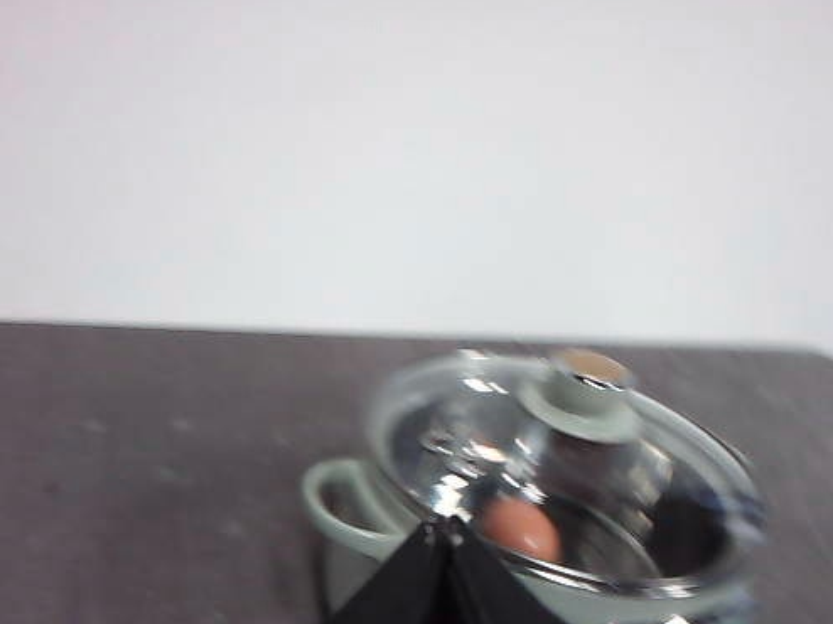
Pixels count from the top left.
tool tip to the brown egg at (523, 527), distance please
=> The fingertips are 335 millimeters from the brown egg at (523, 527).
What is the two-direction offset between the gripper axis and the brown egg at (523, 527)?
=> In the tool frame, pointing the fingers straight at the brown egg at (523, 527) calls for a shift of 49 millimeters to the right and 169 millimeters down.
